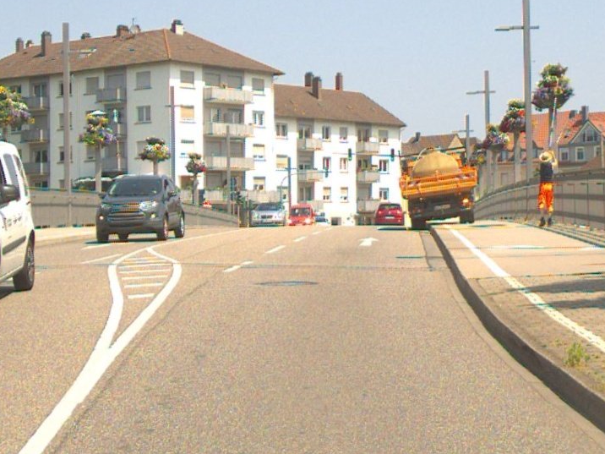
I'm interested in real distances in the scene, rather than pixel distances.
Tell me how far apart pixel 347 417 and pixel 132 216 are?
26471 millimetres

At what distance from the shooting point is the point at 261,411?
8.26 meters

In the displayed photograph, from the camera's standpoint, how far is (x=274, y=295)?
15529 mm

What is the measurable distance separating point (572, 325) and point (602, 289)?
2.68 meters

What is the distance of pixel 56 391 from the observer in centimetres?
881

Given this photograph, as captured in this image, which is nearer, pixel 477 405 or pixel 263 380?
pixel 477 405

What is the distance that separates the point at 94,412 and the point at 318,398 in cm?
147

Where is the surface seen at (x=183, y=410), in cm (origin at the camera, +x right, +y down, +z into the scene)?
(-73, 107, 840)

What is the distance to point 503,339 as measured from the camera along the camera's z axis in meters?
11.8

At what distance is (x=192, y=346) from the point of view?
11.3m

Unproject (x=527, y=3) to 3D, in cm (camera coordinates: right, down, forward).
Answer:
(739, -696, 4447)

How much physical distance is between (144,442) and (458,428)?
5.88ft

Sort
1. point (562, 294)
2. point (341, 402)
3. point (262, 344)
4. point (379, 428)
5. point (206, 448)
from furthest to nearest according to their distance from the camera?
point (562, 294), point (262, 344), point (341, 402), point (379, 428), point (206, 448)

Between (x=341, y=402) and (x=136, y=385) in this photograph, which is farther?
(x=136, y=385)

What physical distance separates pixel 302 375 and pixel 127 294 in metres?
6.07

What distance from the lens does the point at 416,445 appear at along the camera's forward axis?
745 centimetres

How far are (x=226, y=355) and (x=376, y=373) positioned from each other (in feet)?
4.25

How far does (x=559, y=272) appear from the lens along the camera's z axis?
643 inches

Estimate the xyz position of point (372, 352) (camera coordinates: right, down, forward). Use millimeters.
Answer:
(552, 945, 10837)

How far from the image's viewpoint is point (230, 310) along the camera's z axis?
13.8 m

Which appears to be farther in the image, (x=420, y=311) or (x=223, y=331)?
(x=420, y=311)

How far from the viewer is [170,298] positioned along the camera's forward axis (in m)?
15.0

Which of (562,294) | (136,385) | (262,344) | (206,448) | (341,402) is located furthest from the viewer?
(562,294)
